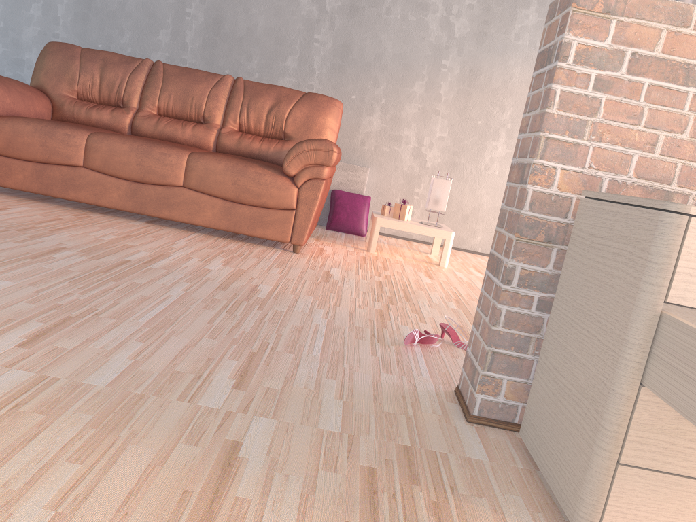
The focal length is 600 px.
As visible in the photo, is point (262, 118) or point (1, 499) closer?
point (1, 499)

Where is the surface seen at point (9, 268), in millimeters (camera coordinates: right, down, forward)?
(-1133, 26, 2020)

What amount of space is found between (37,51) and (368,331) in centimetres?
428

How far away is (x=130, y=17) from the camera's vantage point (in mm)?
4855

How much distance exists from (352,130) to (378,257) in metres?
1.56

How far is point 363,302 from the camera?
8.39ft

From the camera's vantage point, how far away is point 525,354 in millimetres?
1474

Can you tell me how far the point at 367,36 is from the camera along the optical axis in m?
4.84

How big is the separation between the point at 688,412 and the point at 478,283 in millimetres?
2790

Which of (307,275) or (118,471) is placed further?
(307,275)

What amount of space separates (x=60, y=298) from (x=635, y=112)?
5.42ft

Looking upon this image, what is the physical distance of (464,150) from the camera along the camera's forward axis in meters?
4.98

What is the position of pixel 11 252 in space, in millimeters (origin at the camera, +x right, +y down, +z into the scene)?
(-1243, -31, 2230)

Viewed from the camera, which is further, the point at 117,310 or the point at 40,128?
the point at 40,128

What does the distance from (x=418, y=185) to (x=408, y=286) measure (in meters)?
2.10

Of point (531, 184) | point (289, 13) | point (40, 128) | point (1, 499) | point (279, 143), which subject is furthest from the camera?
point (289, 13)

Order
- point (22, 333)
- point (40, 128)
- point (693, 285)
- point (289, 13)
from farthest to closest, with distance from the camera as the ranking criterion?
1. point (289, 13)
2. point (40, 128)
3. point (22, 333)
4. point (693, 285)

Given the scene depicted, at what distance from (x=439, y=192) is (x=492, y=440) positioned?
283 cm

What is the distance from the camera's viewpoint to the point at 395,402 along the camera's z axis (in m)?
1.54

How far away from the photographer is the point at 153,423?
1.19 metres

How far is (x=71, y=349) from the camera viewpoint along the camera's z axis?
1.46 meters

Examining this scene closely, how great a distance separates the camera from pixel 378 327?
2201mm

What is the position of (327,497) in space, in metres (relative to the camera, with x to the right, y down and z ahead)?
(-0.03, 0.41, 1.05)
